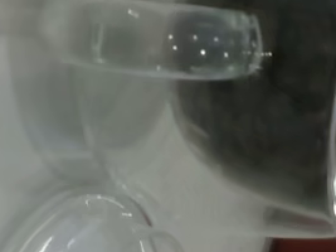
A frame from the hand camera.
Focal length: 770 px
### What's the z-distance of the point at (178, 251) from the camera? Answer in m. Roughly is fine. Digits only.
0.29

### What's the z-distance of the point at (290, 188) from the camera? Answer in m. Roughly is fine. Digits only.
0.18

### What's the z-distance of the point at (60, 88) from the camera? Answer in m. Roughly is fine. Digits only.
0.21

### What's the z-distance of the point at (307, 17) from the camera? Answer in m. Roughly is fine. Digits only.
0.16

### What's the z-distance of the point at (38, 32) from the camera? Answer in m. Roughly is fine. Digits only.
0.20

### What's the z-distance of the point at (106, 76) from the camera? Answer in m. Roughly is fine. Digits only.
0.22

